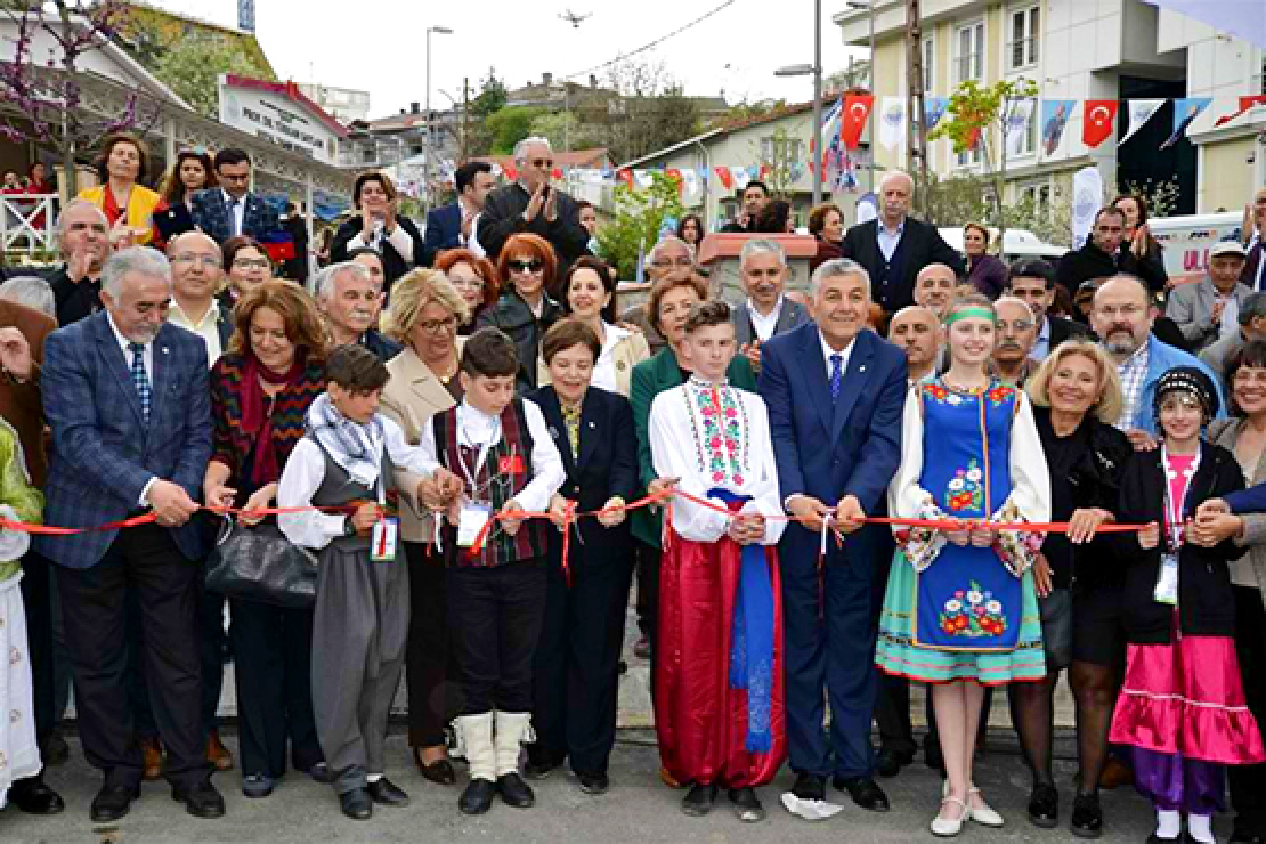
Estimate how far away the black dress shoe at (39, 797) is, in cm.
481.6
